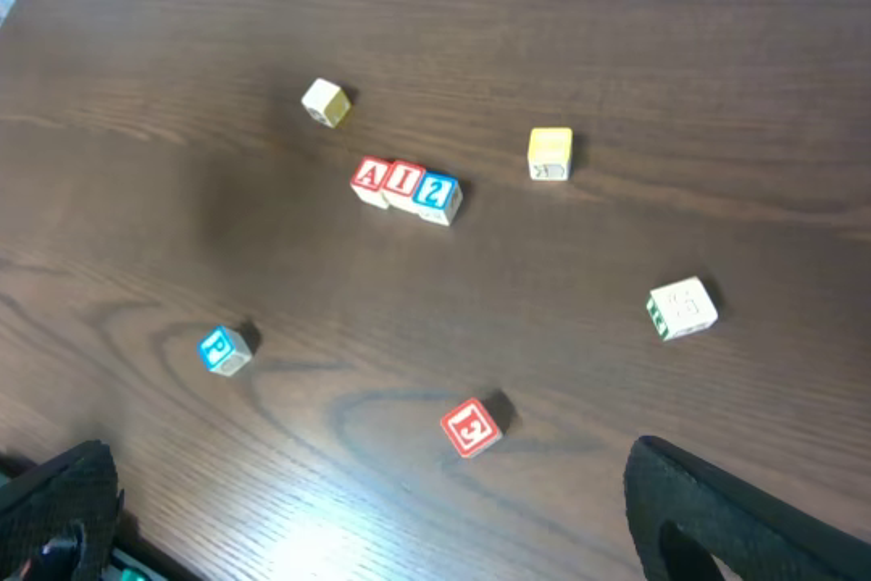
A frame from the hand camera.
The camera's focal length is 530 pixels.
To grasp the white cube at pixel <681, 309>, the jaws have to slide right.
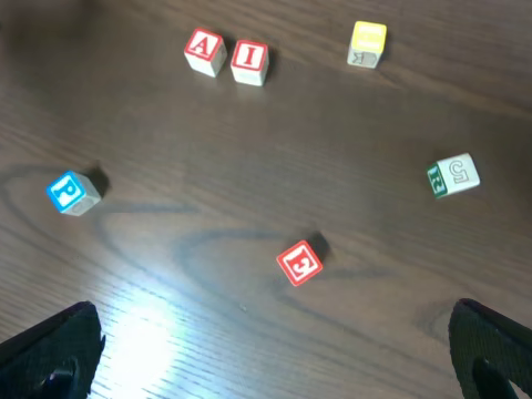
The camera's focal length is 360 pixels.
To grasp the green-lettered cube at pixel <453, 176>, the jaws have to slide right.
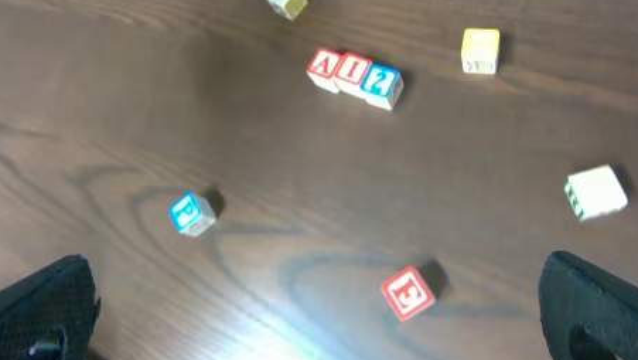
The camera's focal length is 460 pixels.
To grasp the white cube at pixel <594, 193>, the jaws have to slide right.
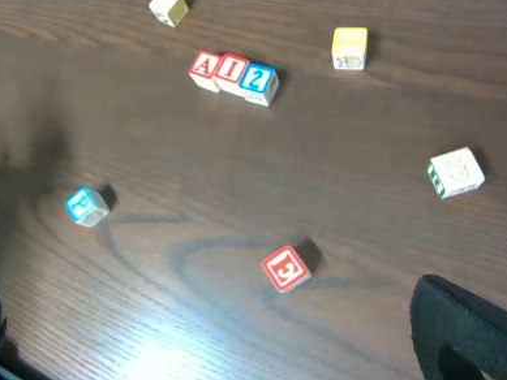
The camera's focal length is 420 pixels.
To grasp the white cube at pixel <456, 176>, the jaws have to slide right.
